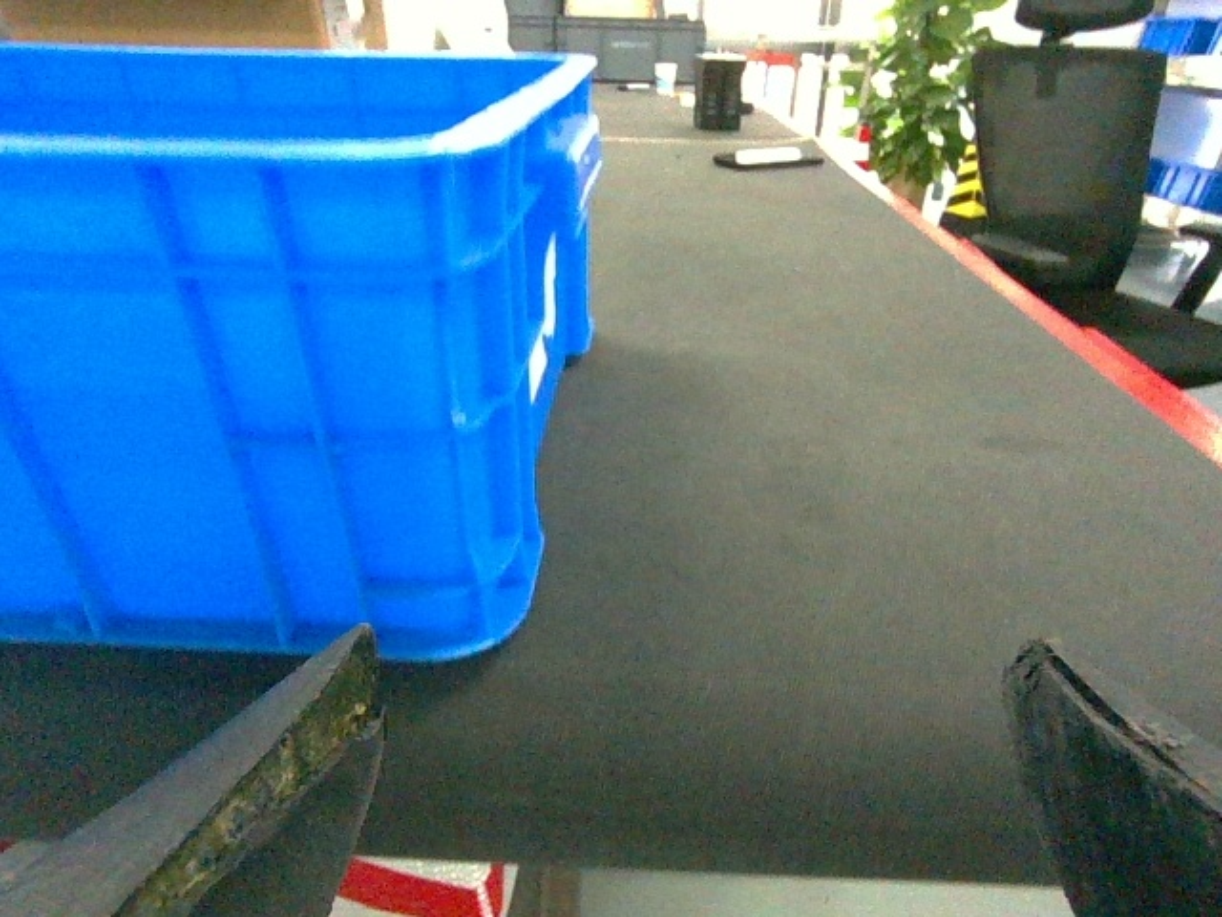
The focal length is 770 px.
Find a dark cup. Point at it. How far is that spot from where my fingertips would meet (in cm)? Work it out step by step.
Where the fingertips would meet: pixel (693, 650), depth ≈ 10.1 cm
Dark cup: pixel (720, 92), depth ≈ 148.5 cm
Forward = object depth - fingertip depth = 148.5 - 10.1 = 138.4 cm
Right of the fingertips ≈ 17.6 cm
Down from the fingertips ≈ -76.7 cm
Distance = √(forward² + right² + down²) = √(138.4² + 17.6² + (-76.7)²) = 159.2 cm
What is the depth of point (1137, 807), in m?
0.08
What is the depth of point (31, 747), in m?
0.24
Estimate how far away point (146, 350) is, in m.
0.21
